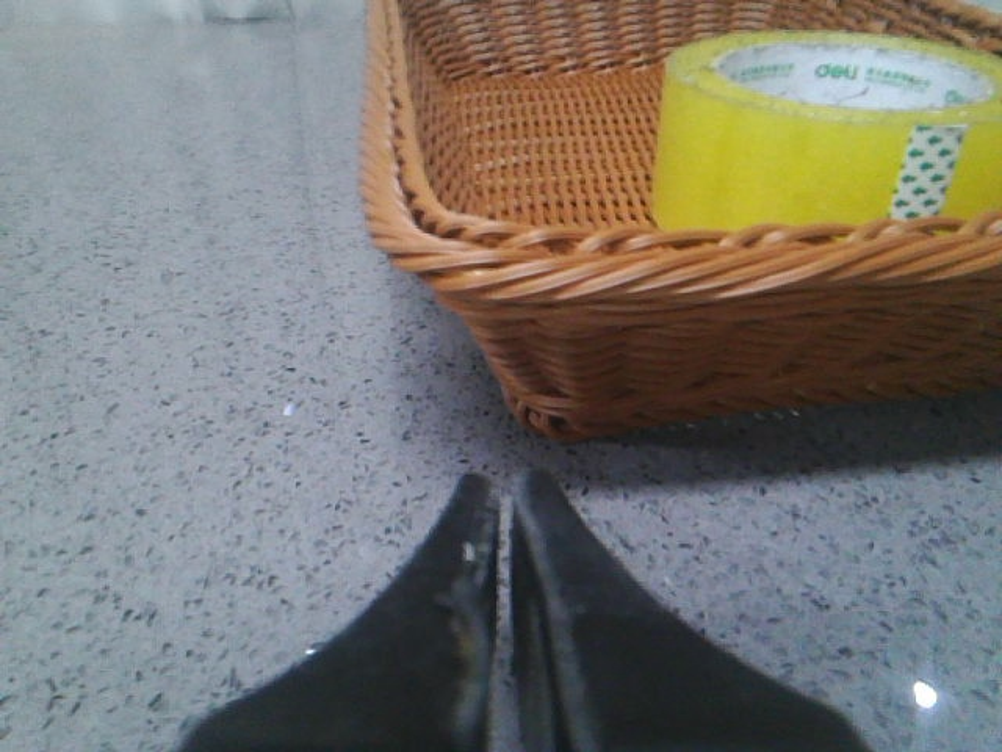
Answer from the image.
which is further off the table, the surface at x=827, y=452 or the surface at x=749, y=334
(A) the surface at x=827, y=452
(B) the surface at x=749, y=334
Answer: (B) the surface at x=749, y=334
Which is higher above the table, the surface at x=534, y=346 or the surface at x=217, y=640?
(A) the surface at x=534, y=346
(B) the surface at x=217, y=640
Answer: (A) the surface at x=534, y=346
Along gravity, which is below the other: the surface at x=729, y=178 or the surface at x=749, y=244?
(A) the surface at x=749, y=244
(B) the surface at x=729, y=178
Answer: (B) the surface at x=729, y=178
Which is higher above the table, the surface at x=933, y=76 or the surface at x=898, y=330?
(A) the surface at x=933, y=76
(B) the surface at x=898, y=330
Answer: (A) the surface at x=933, y=76
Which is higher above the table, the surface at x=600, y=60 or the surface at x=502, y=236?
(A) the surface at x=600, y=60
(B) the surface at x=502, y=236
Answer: (B) the surface at x=502, y=236
